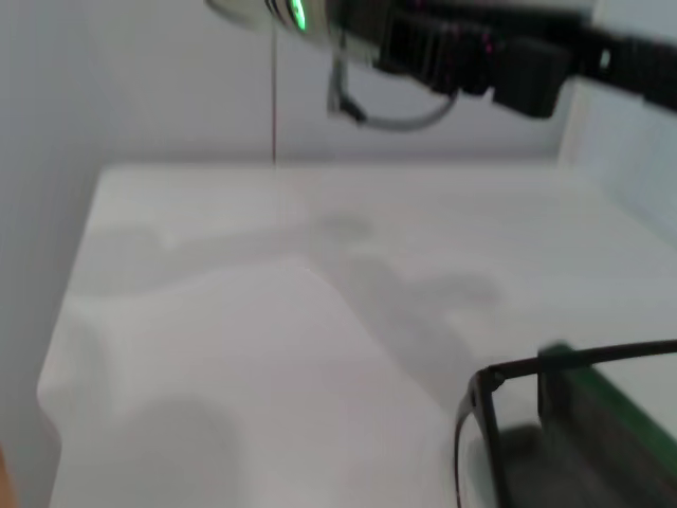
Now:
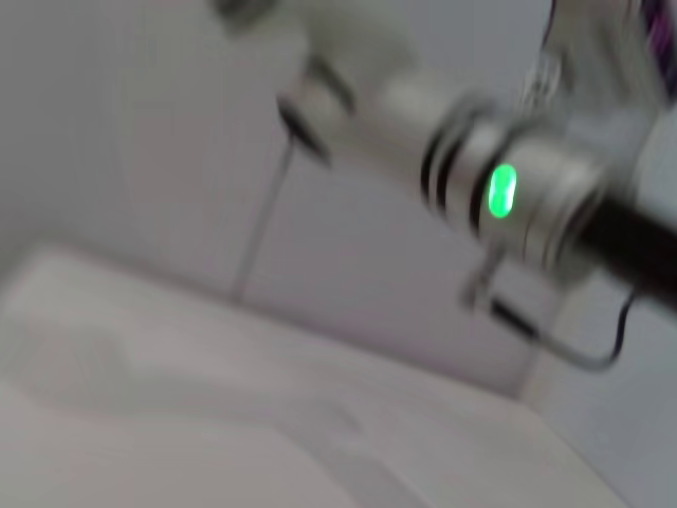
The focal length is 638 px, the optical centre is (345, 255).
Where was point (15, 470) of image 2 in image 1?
[148, 344]
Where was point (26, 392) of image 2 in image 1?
[135, 284]
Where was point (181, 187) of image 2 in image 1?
[194, 67]
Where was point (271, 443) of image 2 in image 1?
[333, 272]
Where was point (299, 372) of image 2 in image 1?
[346, 202]
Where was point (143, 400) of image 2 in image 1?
[224, 265]
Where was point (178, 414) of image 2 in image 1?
[254, 269]
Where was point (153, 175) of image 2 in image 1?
[166, 63]
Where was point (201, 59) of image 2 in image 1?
out of view
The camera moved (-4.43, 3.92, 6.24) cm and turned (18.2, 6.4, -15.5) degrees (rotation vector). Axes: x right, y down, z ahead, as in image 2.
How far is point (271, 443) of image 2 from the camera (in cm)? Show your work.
Match in image 1: (333, 272)
Lens distortion: small
Corrected for the turn = (333, 272) rotated by (-18.2, -6.4, 15.5) degrees = (225, 468)
Disparity in x = 225 - 271 = -46 px
Pixels from centre = 225 - 345 = -120 px
Depth = (focal length · move right - pixels from centre · move ahead) / disparity = (638 · (-4.43) - (-120) · 6.24) / (-46) = (-2826.34 - (-748.8)) / (-46) = -2077.54 / (-46) = 45.2 cm
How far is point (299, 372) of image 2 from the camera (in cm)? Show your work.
Match in image 1: (346, 202)
Lens distortion: small
Corrected for the turn = (346, 202) rotated by (-18.2, -6.4, 15.5) degrees = (260, 398)
Disparity in x = 260 - 299 = -39 px
Pixels from centre = 260 - 345 = -85 px
Depth = (focal length · move right - pixels from centre · move ahead) / disparity = (638 · (-4.43) - (-85) · 6.24) / (-39) = (-2826.34 - (-530.4)) / (-39) = -2295.94 / (-39) = 58.9 cm
